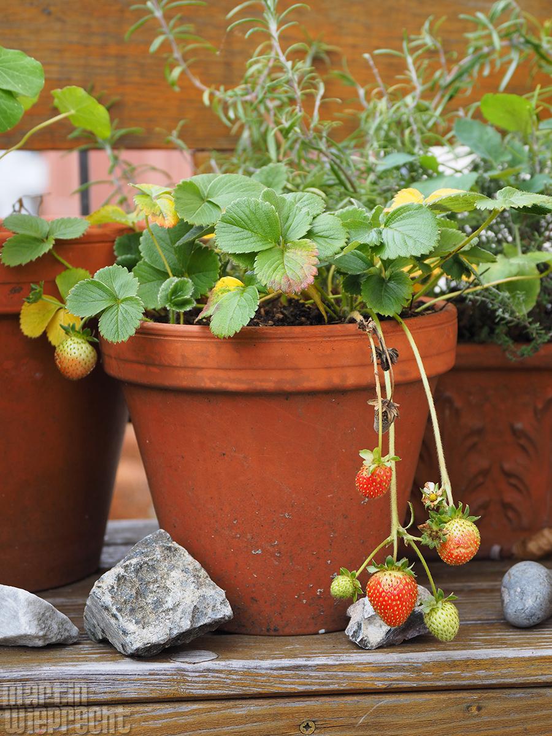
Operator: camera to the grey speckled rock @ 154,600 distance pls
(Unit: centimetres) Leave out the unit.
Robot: 73.2
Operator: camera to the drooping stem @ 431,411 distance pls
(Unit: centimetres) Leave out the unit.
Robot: 68.9
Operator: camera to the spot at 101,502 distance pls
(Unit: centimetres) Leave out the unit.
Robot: 90.8
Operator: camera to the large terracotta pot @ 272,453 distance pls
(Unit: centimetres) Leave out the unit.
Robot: 73.8
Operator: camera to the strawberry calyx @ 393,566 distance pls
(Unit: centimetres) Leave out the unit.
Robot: 66.3
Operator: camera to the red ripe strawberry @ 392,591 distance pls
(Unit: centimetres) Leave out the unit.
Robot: 65.5
